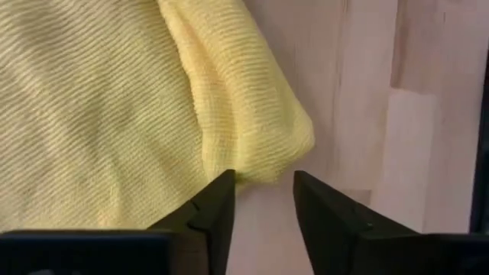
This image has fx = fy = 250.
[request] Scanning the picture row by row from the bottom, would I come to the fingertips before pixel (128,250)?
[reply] No.
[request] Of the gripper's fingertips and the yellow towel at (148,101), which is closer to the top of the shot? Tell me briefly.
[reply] The yellow towel at (148,101) is closer to the top edge than the gripper's fingertips.
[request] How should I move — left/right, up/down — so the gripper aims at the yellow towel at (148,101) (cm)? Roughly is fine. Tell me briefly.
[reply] Move 6 cm left and 3 cm up.
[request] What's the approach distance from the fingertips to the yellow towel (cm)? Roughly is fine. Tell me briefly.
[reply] The yellow towel: 2 cm.
